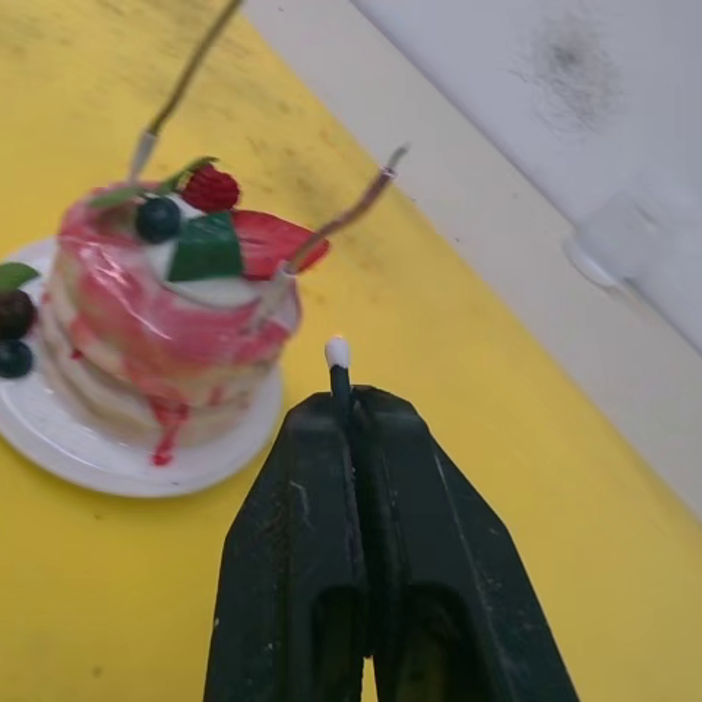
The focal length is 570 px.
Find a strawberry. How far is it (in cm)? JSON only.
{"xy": [212, 190], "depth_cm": 17.9}
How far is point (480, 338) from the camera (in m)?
0.36
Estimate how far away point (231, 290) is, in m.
0.17
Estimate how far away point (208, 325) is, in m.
0.17
